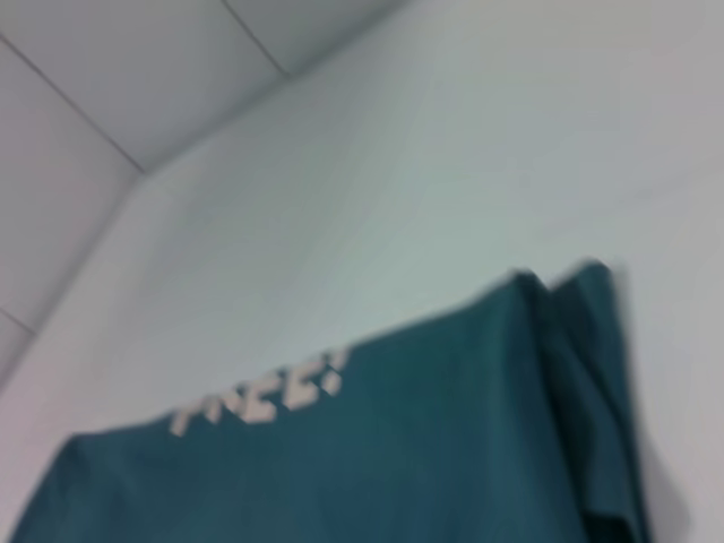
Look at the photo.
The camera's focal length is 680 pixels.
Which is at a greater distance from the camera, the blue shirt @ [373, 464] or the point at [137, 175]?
the point at [137, 175]
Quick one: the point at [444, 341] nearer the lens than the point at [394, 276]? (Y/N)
Y
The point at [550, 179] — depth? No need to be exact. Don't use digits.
four hundred forty-nine millimetres
